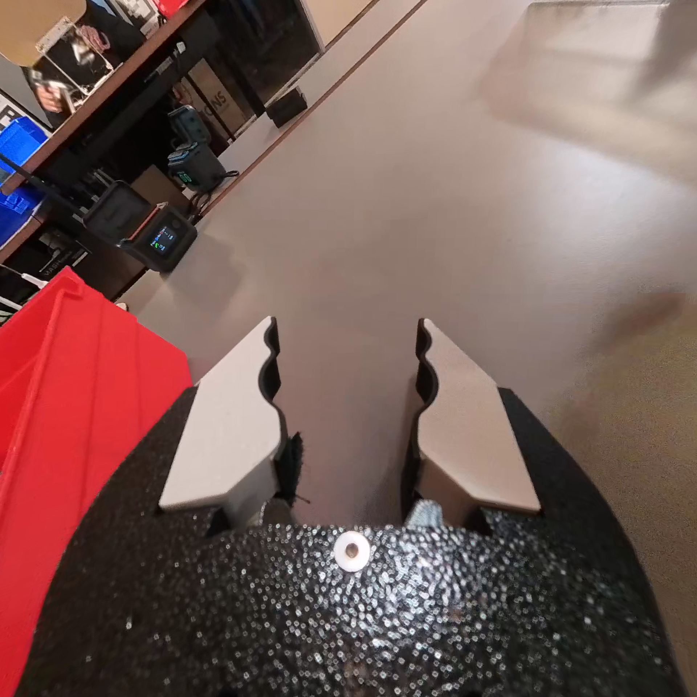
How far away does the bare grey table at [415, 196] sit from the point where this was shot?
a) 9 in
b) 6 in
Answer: a) 9 in
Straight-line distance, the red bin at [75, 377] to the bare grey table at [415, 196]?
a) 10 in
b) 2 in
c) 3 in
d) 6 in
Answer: a) 10 in
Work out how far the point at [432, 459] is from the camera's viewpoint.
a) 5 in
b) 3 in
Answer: b) 3 in
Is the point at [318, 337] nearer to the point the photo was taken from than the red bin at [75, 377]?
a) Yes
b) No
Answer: b) No
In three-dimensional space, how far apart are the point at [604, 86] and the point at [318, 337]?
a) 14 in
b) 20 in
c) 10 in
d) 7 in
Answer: c) 10 in
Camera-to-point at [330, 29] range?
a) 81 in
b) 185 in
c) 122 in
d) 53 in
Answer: c) 122 in
